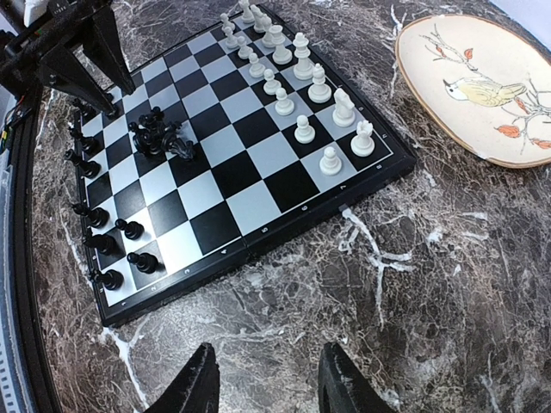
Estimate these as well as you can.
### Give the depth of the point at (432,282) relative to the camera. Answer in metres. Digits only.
0.183

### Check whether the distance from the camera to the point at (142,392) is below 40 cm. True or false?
True.

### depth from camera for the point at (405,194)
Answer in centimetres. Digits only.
21.0

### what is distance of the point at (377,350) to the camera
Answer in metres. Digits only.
0.175

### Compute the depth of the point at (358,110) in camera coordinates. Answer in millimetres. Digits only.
225

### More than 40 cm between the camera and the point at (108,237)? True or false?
False.

